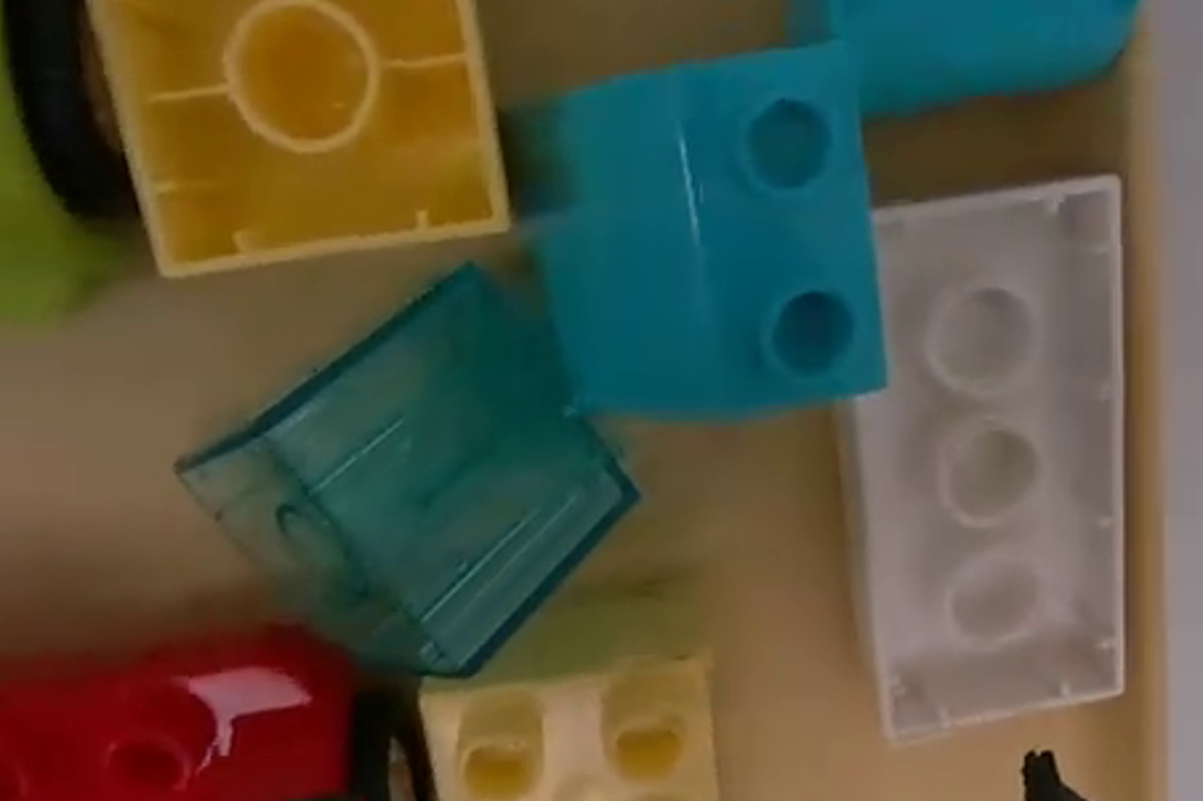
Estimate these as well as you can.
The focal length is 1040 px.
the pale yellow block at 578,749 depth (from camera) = 12.0cm
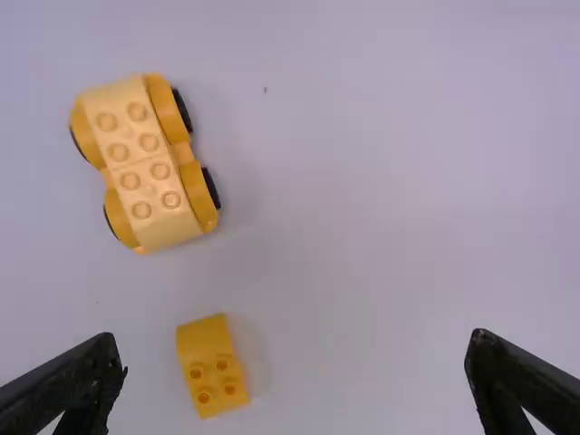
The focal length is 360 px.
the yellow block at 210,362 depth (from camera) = 20.8cm
